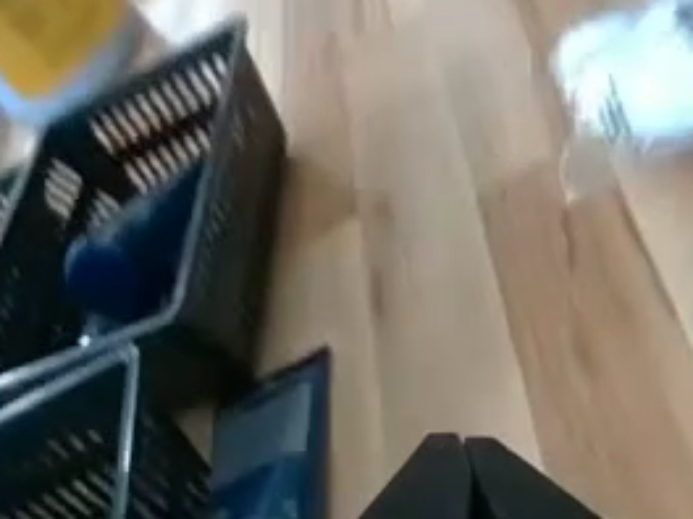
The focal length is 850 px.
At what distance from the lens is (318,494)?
239mm

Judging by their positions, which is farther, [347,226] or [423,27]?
[423,27]

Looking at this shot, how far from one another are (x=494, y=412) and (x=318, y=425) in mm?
55

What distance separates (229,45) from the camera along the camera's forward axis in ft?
1.158

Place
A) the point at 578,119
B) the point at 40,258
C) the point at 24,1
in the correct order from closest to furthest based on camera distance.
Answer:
the point at 578,119
the point at 40,258
the point at 24,1

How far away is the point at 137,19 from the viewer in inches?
22.35

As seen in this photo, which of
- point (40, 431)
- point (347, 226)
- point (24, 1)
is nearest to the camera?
point (40, 431)

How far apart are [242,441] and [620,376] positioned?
11.4 centimetres

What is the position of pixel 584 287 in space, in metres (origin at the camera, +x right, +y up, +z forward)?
(0.068, -0.008, 0.240)

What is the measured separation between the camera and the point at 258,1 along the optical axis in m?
0.496

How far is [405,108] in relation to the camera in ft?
1.134

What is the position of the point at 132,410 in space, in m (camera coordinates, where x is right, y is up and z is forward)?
(-0.057, -0.041, 0.228)

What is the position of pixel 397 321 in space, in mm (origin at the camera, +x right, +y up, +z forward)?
(17, -20, 274)

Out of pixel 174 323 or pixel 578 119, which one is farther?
pixel 578 119

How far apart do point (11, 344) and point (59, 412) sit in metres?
0.075

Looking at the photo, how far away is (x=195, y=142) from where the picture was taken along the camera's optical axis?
1.247 feet

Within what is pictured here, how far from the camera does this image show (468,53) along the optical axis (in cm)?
34.7

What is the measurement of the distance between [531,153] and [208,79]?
5.73 inches

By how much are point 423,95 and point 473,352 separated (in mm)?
134

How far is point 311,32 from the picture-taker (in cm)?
43.5

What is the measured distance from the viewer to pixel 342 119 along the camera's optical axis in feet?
1.208

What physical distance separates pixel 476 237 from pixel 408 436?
0.072 m

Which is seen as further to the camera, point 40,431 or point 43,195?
point 43,195
